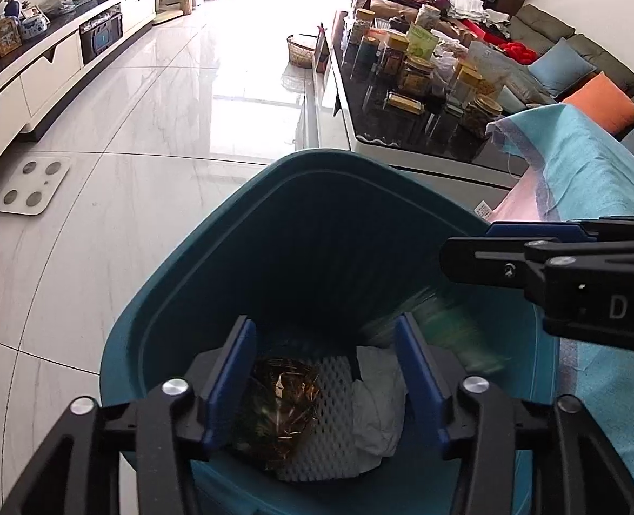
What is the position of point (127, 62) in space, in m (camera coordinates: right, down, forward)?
(-1.156, -1.145, 1.502)

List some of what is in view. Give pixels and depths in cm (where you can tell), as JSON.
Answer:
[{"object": "sofa", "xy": [611, 67]}, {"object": "blurred green packet", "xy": [445, 326], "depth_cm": 22.2}, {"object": "long white TV cabinet", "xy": [50, 67]}, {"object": "white foam mesh sleeve", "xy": [329, 420]}, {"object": "white bathroom scale", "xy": [32, 186]}, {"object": "crumpled white paper", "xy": [378, 409], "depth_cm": 24.8}]

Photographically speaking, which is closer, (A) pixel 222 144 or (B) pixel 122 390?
(B) pixel 122 390

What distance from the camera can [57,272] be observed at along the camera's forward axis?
2.459 feet

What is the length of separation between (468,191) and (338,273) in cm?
66.5

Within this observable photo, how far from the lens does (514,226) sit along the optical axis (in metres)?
0.135

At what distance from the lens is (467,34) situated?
69.18 inches

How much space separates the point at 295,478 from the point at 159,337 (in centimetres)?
17.9

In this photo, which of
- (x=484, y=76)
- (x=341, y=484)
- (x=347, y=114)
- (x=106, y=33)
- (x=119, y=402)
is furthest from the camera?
(x=106, y=33)

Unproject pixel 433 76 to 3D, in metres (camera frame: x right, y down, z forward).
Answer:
(0.344, -0.531, 0.833)

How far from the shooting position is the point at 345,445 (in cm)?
23.4

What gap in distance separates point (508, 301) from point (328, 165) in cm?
14.2

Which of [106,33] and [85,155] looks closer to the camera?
[85,155]

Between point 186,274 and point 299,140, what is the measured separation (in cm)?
127.1

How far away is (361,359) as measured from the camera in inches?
10.91

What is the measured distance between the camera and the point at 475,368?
0.201 m

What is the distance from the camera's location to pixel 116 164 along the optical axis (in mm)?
1034

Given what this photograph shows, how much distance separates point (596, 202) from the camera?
172 mm
